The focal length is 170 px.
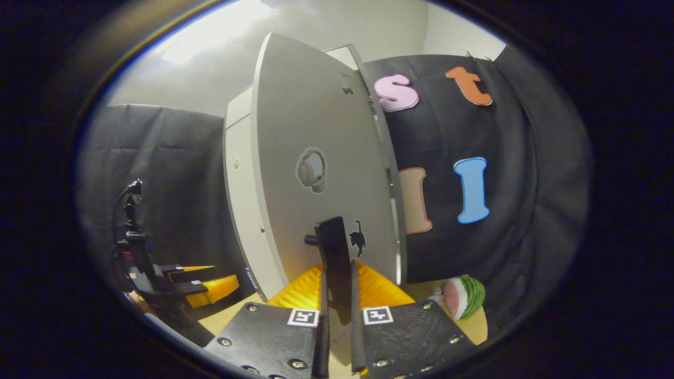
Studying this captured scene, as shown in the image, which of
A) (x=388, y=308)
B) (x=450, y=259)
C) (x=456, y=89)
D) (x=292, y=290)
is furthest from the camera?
(x=450, y=259)

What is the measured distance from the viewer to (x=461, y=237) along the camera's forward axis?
350 mm

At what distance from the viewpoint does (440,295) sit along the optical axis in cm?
32.4

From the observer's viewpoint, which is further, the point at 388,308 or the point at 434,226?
the point at 434,226

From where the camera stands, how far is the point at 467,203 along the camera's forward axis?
13.08 inches

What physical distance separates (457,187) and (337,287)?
0.379m

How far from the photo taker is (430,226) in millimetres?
390

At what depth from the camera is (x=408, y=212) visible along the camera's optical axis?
412 millimetres

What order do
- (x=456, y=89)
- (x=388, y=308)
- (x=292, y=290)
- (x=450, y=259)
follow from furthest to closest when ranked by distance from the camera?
(x=450, y=259) > (x=456, y=89) > (x=292, y=290) > (x=388, y=308)

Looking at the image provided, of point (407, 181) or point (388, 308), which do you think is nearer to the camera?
point (388, 308)

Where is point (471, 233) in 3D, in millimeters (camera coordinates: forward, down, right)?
(335, 121, 354)

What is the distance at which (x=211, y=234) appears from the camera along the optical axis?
1.401ft

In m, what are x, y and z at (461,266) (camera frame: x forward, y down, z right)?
(0.355, 0.241, 0.361)

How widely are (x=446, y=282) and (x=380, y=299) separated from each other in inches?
17.49

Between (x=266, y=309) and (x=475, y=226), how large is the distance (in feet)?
1.570

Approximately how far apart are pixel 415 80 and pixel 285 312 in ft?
1.757

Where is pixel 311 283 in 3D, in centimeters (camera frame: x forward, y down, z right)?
(9.8, 6.8, -1.8)

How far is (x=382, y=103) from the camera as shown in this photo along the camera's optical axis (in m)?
0.381

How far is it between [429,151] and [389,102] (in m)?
0.179

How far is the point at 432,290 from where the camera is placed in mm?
370

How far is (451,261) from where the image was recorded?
0.370m

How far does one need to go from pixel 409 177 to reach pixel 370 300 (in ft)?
1.222

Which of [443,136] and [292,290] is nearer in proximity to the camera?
[292,290]
